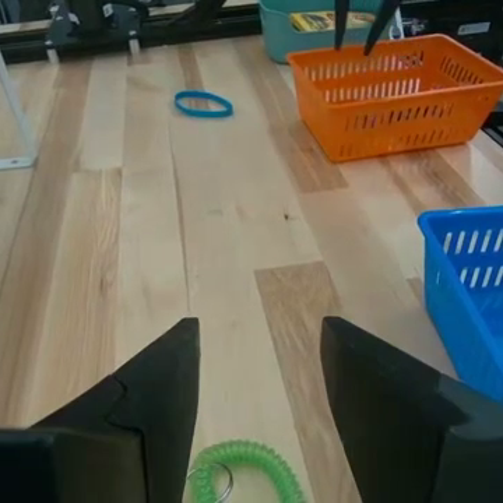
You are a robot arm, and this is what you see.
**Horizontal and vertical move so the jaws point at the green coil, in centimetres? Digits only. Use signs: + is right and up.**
[-0.5, -9.7]

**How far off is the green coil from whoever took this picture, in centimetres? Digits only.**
20.2

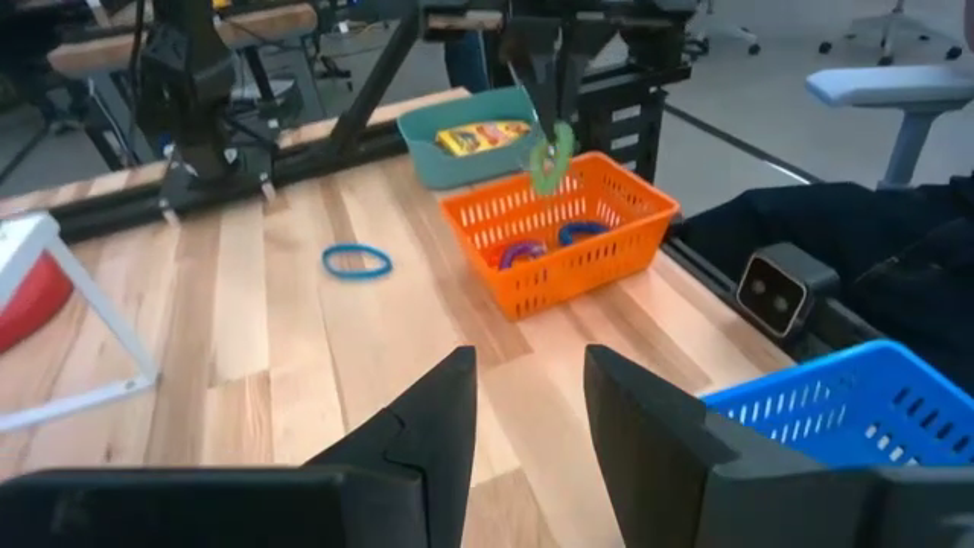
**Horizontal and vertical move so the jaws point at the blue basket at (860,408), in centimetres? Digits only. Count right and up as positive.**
[+18.3, -9.6]

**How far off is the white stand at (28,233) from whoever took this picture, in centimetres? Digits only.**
26.3

